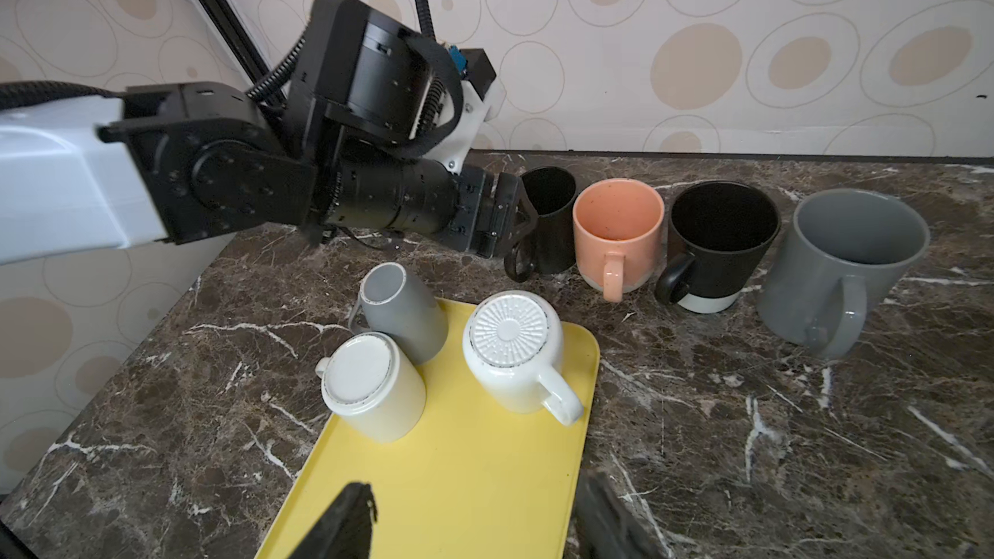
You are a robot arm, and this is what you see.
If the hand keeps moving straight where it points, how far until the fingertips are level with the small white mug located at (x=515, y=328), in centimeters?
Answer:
23.1 centimeters.
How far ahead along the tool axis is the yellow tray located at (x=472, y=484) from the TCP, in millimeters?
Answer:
It's 181 millimeters.
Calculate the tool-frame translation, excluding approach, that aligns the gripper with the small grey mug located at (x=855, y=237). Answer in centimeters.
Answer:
The in-plane displacement from the gripper axis to the small grey mug located at (x=855, y=237) amounts to 33.0 centimeters to the right and 3.2 centimeters down.
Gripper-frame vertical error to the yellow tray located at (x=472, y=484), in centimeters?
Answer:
The gripper's vertical error to the yellow tray located at (x=472, y=484), expressed in its own frame, is 23.9 centimeters down.
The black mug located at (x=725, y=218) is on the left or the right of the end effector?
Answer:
I'd say right.
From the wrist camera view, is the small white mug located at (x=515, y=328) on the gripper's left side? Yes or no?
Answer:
no
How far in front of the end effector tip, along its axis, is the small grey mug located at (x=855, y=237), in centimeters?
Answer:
Roughly 24.4 centimeters ahead of the tips.
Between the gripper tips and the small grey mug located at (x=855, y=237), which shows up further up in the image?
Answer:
The small grey mug located at (x=855, y=237) is further up in the image.
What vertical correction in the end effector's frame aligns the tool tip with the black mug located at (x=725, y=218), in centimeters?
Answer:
The TCP, moving up or down in gripper coordinates to center on the black mug located at (x=725, y=218), needs to go 3.7 centimeters down.
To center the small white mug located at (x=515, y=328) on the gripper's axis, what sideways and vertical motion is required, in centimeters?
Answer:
Shift 4.1 centimeters to the right and 10.8 centimeters down.
